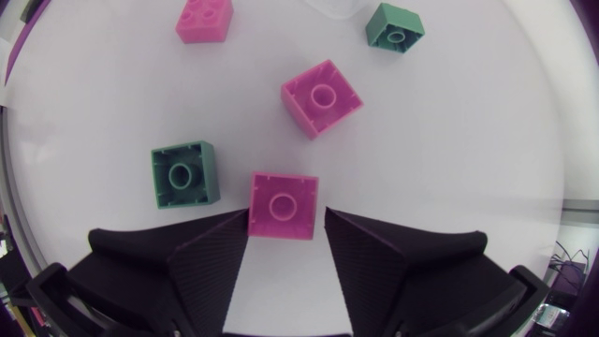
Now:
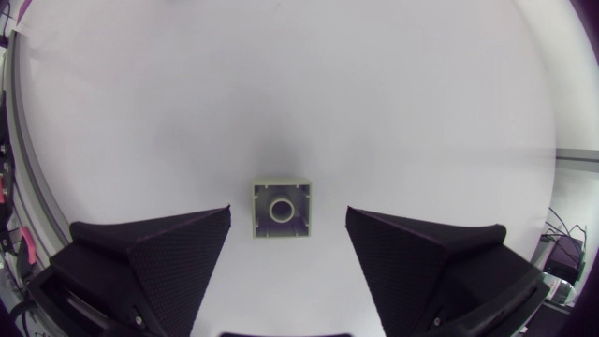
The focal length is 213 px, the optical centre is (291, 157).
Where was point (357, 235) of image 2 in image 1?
on the gripper
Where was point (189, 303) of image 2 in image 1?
on the gripper
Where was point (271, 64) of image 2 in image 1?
[324, 307]
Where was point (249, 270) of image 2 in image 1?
out of view
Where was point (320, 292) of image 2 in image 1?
out of view
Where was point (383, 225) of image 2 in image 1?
on the gripper
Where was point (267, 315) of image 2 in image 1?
out of view
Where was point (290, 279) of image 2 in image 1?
out of view
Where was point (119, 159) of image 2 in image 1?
out of view
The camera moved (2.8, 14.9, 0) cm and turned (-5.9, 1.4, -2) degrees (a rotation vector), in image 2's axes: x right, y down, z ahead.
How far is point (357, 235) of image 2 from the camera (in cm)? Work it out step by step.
Same point in image 1: it moves with the camera, so can't triangulate
Depth by eye ≈ 9.2 cm
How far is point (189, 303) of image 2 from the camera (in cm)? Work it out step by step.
Same point in image 1: it moves with the camera, so can't triangulate
Depth by eye ≈ 6.2 cm
